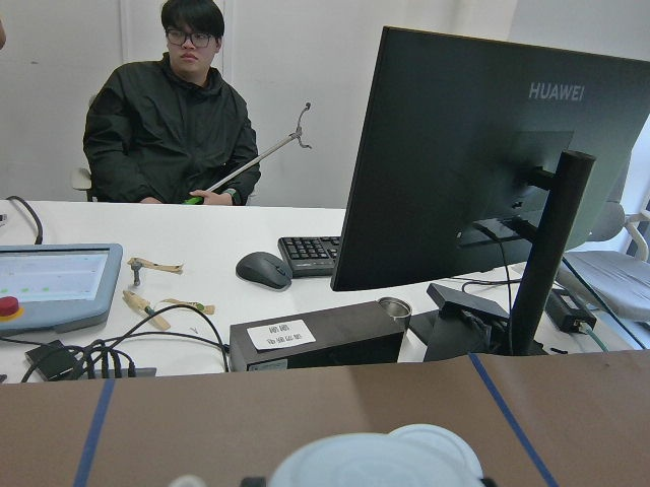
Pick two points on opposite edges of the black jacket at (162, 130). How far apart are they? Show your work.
Real span: about 55.9 cm
Edges: (85, 152), (246, 107)
Span in the image = sqrt((246 - 85)^2 + (152 - 107)^2) = 167 px
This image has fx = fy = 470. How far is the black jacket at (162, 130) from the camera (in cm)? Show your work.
Distance from the camera = focal length * real span / span in the image = 470 * 55.9 / 167 = 157.3 cm
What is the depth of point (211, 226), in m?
1.023
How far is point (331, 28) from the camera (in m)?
2.164
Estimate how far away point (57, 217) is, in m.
0.976
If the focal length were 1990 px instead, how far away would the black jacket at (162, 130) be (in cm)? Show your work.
Distance from the camera = focal length * real span / span in the image = 1990 * 55.9 / 167 = 666.1 cm
